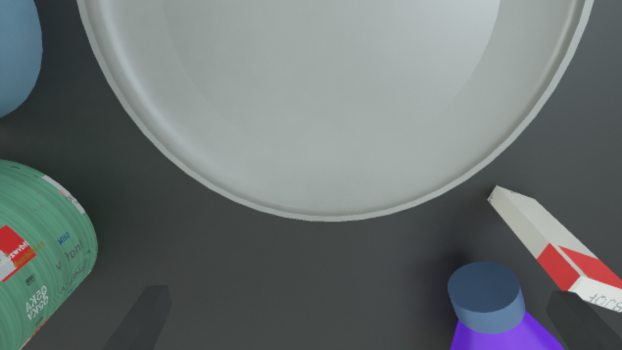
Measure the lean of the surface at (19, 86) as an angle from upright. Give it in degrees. 0°.
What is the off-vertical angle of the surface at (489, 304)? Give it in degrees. 0°.
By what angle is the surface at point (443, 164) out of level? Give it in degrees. 25°.
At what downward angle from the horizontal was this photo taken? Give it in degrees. 64°.
